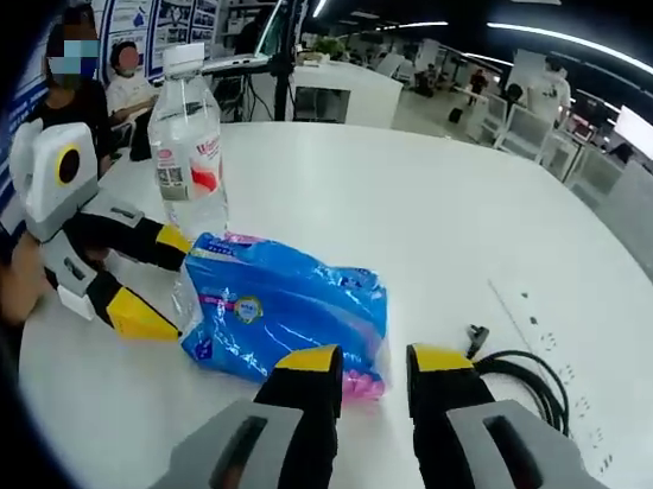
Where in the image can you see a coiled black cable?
(525, 379)

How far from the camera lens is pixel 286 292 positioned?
141 millimetres

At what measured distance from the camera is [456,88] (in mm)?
3764

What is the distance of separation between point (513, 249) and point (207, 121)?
1.169 ft

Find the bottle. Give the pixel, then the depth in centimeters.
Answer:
(186, 159), 14.8 centimeters

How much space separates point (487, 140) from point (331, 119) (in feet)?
7.13

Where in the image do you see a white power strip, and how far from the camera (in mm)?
(560, 343), 157 mm

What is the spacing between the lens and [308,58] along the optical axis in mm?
2087

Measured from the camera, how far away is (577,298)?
0.20 metres

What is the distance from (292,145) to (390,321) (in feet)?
1.12

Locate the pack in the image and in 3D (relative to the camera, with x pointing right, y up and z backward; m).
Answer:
(281,319), at (-0.027, -0.044, -0.141)

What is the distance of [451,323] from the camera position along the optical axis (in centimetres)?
18.5

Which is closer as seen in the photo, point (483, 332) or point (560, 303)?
point (483, 332)

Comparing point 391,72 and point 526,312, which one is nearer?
point 526,312

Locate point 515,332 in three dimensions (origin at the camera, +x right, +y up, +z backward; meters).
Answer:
(0.170, -0.086, -0.173)

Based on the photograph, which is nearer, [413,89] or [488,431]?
[488,431]

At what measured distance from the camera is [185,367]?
0.14 meters

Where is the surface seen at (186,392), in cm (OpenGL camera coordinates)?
(-10.0, -10.0, -13.1)

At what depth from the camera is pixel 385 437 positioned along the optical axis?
121 mm

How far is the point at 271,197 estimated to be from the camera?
29.4 centimetres

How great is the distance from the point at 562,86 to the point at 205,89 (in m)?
5.03
